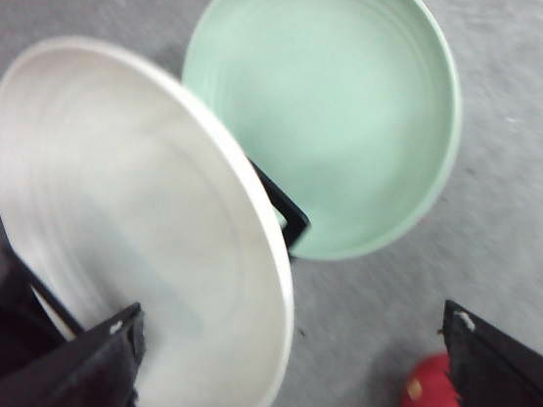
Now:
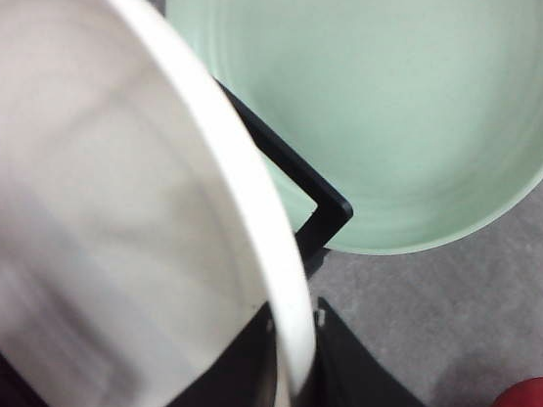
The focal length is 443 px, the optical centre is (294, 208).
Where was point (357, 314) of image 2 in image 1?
[313, 309]
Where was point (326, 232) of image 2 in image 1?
[290, 238]
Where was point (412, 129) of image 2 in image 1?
[352, 169]
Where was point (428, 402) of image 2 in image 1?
[365, 378]
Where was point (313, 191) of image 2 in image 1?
[282, 207]
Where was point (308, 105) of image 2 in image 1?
[280, 150]
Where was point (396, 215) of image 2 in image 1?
[341, 230]
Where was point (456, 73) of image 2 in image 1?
[379, 133]
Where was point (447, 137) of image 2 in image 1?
[374, 175]
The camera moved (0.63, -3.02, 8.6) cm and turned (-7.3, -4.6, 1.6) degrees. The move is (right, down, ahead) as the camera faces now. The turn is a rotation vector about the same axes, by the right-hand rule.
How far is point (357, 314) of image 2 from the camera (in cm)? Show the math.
In image 1: (313, 309)
Lens distortion: small
With the camera's turn undone = (313, 309) rotated by (7.3, 4.6, -1.6) degrees = (350, 250)
Shift in y = 250 - 314 = -64 px
Pixels from centre = 250 - 208 = 42 px
Depth = (focal length × move down - pixels from centre × move ahead) / shift = (443 × (-3.02) - 42 × 8.6) / (-64) = (-1337.86 - 361.2) / (-64) = -1699.06 / (-64) = 26.5 cm
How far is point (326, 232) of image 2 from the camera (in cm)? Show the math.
In image 1: (290, 238)
Lens distortion: small
With the camera's turn undone = (290, 238) rotated by (7.3, 4.6, -1.6) degrees = (326, 181)
Shift in y = 181 - 232 = -51 px
Pixels from centre = 181 - 208 = -27 px
Depth = (focal length × move down - pixels from centre × move ahead) / shift = (443 × (-3.02) - (-27) × 8.6) / (-51) = (-1337.86 - (-232.2)) / (-51) = -1105.66 / (-51) = 21.7 cm
